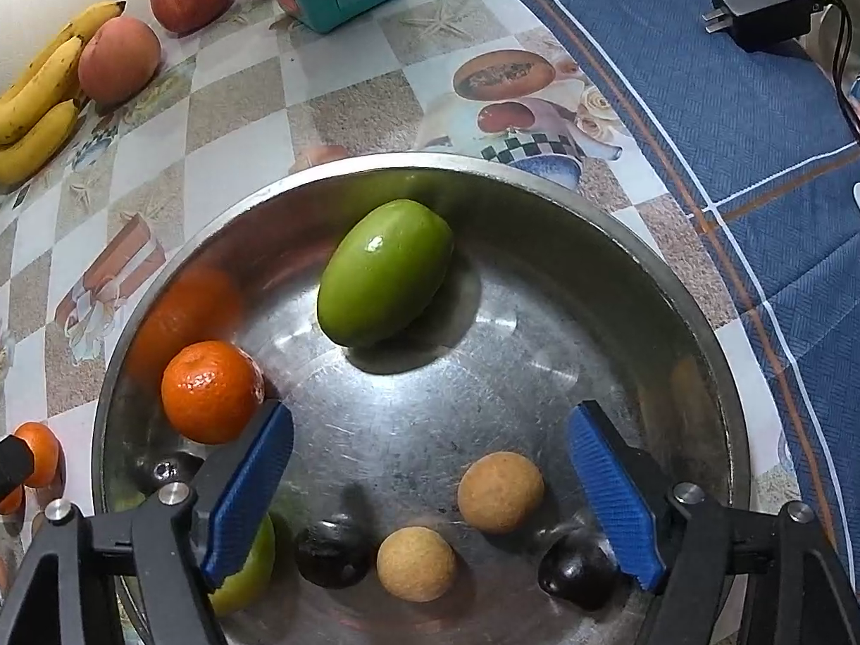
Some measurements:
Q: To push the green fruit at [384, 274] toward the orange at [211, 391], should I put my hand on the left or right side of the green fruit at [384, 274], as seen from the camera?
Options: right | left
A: right
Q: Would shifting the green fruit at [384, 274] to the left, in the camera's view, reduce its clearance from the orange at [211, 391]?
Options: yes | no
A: yes
